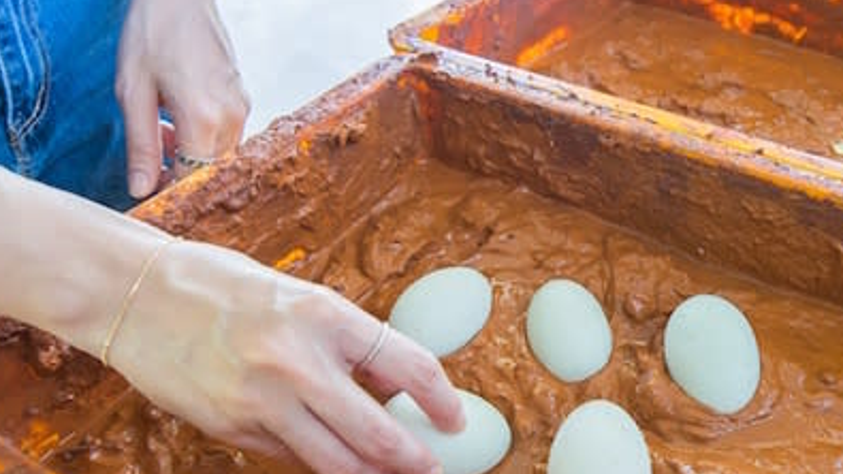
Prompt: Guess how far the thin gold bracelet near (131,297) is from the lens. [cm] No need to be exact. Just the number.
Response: 39

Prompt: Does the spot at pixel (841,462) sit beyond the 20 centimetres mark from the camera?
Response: yes

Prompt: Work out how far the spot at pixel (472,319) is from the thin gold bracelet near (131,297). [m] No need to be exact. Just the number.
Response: 0.19

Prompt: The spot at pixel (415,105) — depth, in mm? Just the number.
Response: 628

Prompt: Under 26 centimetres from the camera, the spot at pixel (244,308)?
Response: no

